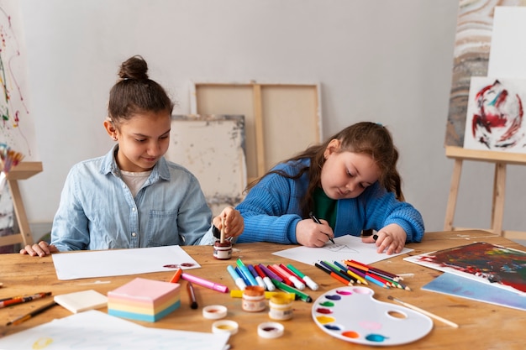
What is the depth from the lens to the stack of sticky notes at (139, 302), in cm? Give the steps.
Opposite edges: (107, 293), (180, 304)
Physical size across the view ≈ 12.0 cm
Apparent size = √((180 − 107)² + (304 − 293)²) = 74 px
Focal length ≈ 480 px
Distance from the camera = focal length × physical size / apparent size = 480 × 12.0 / 74 = 77.8 cm
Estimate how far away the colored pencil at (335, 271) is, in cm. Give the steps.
Opposite edges: (321, 261), (354, 282)
Physical size across the view ≈ 8.4 cm
Apparent size = √((354 − 321)² + (282 − 261)²) = 39 px
Distance from the camera = focal length × physical size / apparent size = 480 × 8.4 / 39 = 103.4 cm
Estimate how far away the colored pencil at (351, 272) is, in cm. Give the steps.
Opposite edges: (335, 260), (367, 284)
Physical size across the view ≈ 8.3 cm
Apparent size = √((367 − 335)² + (284 − 260)²) = 40 px
Distance from the camera = focal length × physical size / apparent size = 480 × 8.3 / 40 = 99.6 cm
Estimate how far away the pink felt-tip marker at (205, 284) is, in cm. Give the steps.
Opposite edges: (181, 275), (228, 290)
Physical size across the view ≈ 9.7 cm
Apparent size = √((228 − 181)² + (290 − 275)²) = 49 px
Distance from the camera = focal length × physical size / apparent size = 480 × 9.7 / 49 = 95.0 cm
